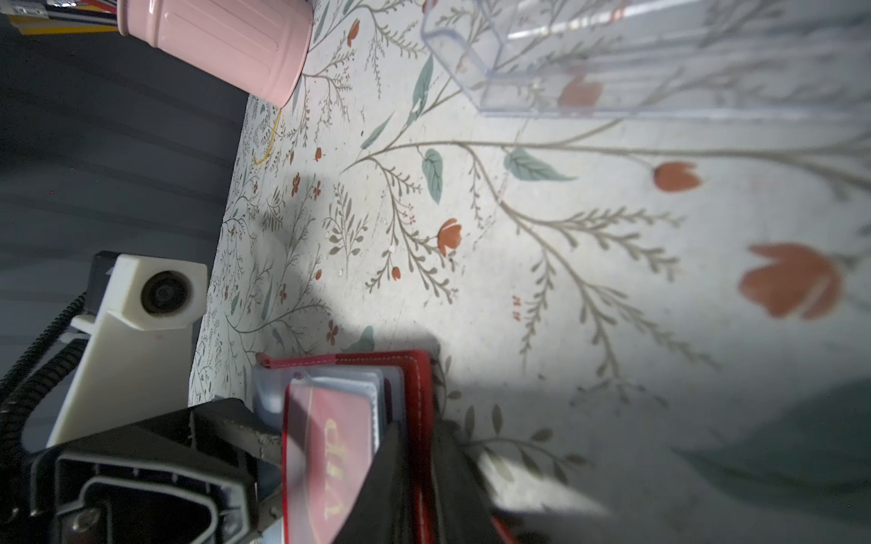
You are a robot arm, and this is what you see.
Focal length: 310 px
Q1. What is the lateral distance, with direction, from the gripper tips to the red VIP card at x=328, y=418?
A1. Measured left/right from the fingertips, the red VIP card at x=328, y=418 sits 1.2 inches to the left.

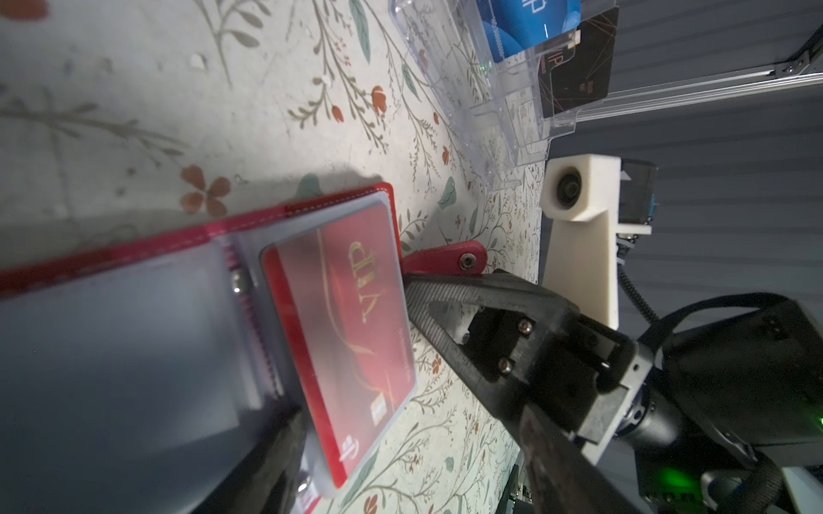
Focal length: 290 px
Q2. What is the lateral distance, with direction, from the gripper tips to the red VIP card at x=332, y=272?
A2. Measured left/right from the fingertips, the red VIP card at x=332, y=272 sits 1.0 inches to the left.

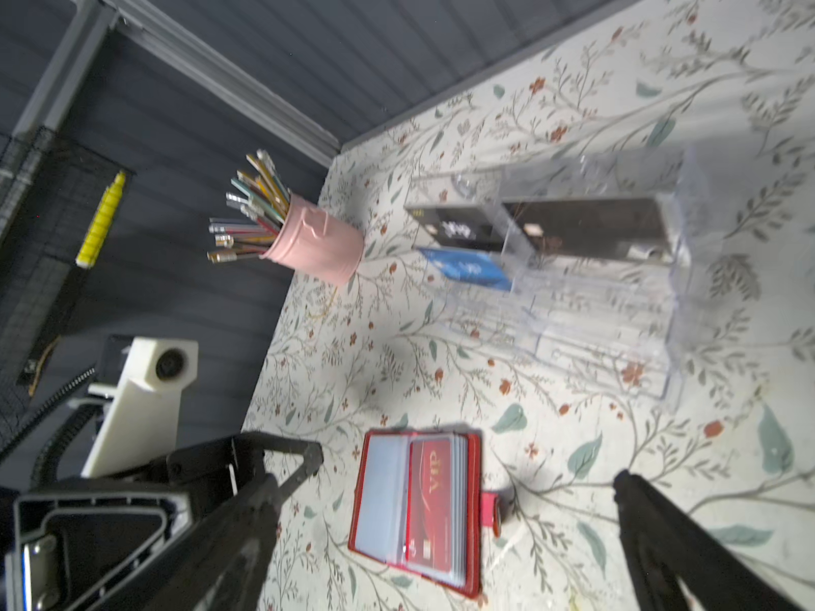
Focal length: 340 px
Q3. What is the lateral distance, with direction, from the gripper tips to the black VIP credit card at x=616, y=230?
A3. Measured left/right from the fingertips, the black VIP credit card at x=616, y=230 sits 3.1 inches to the right.

